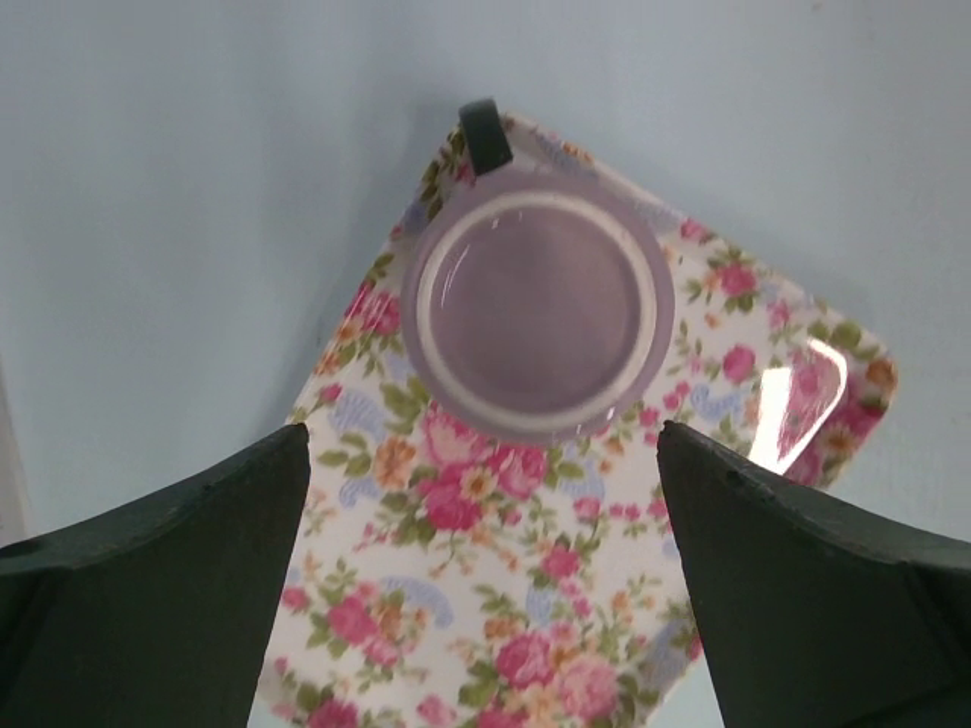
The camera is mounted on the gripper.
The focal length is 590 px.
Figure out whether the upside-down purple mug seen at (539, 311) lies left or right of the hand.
Right
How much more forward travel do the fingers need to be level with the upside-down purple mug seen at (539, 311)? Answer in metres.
0.042 metres
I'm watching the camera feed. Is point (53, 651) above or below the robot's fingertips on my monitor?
Below
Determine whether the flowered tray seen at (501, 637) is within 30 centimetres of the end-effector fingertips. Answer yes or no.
Yes
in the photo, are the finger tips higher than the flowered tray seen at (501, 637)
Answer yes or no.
Yes
